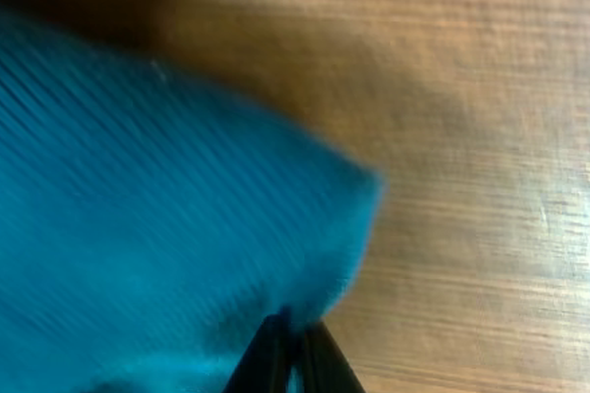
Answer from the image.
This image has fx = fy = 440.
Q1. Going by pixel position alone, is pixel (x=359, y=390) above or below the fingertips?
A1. below

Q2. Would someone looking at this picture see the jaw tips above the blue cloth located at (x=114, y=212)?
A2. no

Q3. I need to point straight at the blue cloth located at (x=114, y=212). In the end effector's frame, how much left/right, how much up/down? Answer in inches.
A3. 1.6 in left / 1.0 in up

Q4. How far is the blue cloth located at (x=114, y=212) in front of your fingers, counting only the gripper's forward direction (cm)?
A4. 1.1 cm

